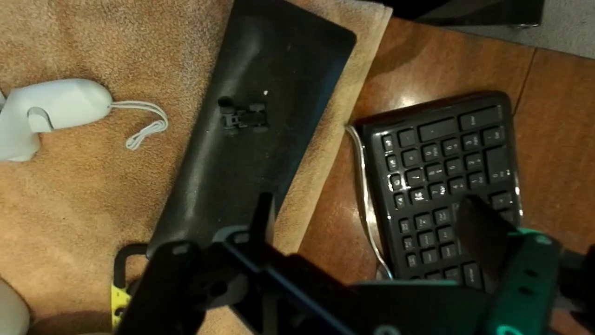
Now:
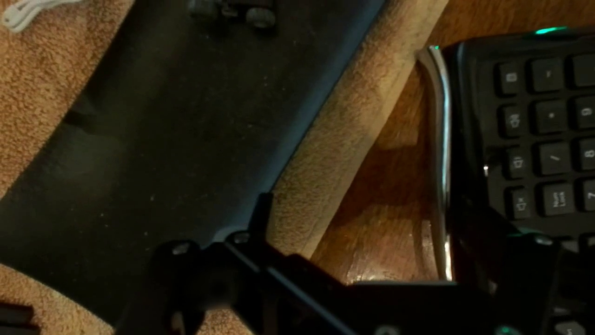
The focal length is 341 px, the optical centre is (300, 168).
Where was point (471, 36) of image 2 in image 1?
[372, 113]
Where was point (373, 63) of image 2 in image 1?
[322, 135]
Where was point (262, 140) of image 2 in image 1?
[270, 184]
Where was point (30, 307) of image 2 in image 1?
hidden
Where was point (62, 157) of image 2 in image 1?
[175, 210]
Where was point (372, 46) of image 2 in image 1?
[320, 128]
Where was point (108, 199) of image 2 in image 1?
[199, 225]
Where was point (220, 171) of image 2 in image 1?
[251, 203]
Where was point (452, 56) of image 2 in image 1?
[361, 131]
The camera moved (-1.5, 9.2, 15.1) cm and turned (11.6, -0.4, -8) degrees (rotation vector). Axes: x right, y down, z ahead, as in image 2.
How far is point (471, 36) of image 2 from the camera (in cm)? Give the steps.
Match in image 1: (372, 113)
Lens distortion: small
Corrected for the turn = (372, 113) rotated by (-11.6, 0.4, 8) degrees = (376, 193)
Parallax in y = 193 - 36 = 157 px
Pixels from centre = 193 - 168 = 25 px
Depth = (focal length * move down - pixels from centre * move ahead) / parallax = (341 * 9.2 - 25 * 15.1) / 157 = (3137.2 - 377.5) / 157 = 2759.7 / 157 = 17.6 cm
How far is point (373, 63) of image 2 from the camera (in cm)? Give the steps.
Match in image 1: (322, 135)
Lens distortion: small
Corrected for the turn = (322, 135) rotated by (-11.6, 0.4, 8) degrees = (324, 208)
Parallax in y = 208 - 63 = 145 px
Pixels from centre = 208 - 168 = 40 px
Depth = (focal length * move down - pixels from centre * move ahead) / parallax = (341 * 9.2 - 40 * 15.1) / 145 = (3137.2 - 604) / 145 = 2533.2 / 145 = 17.5 cm
